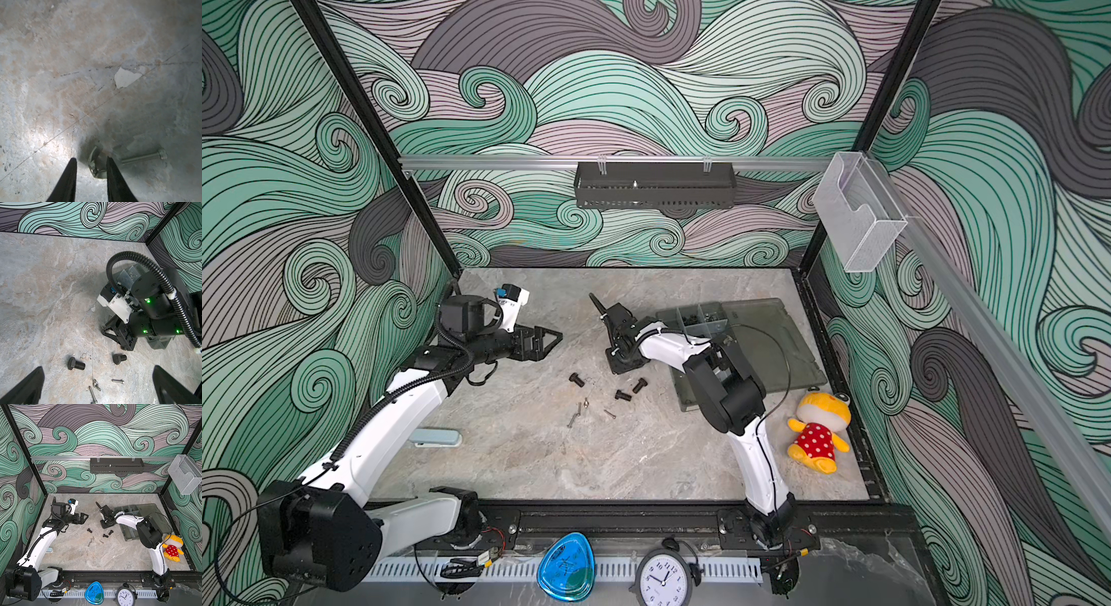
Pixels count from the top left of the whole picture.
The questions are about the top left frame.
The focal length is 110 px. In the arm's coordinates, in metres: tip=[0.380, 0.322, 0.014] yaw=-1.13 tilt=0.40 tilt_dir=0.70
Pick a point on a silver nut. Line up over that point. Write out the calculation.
Silver nut: at (96, 164)
Going straight down, the gripper lands at: (89, 158)
Gap right in the image ≈ 0.008 m
Gap up in the image ≈ -0.005 m
Image right, in the arm's axes = (cos(yaw), sin(yaw)) = (cos(-1.13), sin(-1.13)) = (0.427, -0.904)
Image up, in the arm's axes = (-sin(yaw), cos(yaw)) = (0.904, 0.427)
Move = gap right × image right + gap up × image up = 0.008 × (0.427, -0.904) + (-0.005) × (0.904, 0.427) = (-0.001, -0.009) m
Goal = tip + move = (0.380, 0.322) + (-0.001, -0.009) = (0.379, 0.313) m
Length of the move = √((-0.001)² + (-0.009)²) = 0.009 m
Lined up to begin with (within 0.02 m)? 0.009 < 0.02, so yes
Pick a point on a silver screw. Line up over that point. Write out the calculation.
Silver screw: at (144, 157)
Going straight down, the gripper lands at: (89, 158)
Gap right in the image ≈ 0.049 m
Gap up in the image ≈ 0.005 m
Image right, in the arm's axes = (cos(yaw), sin(yaw)) = (cos(-1.13), sin(-1.13)) = (0.427, -0.904)
Image up, in the arm's axes = (-sin(yaw), cos(yaw)) = (0.904, 0.427)
Move = gap right × image right + gap up × image up = 0.049 × (0.427, -0.904) + 0.005 × (0.904, 0.427) = (0.025, -0.042) m
Goal = tip + move = (0.380, 0.322) + (0.025, -0.042) = (0.405, 0.280) m
Length of the move = √(0.025² + (-0.042)²) = 0.049 m
Lined up to begin with (within 0.02 m)? 0.049 ≥ 0.02, so no
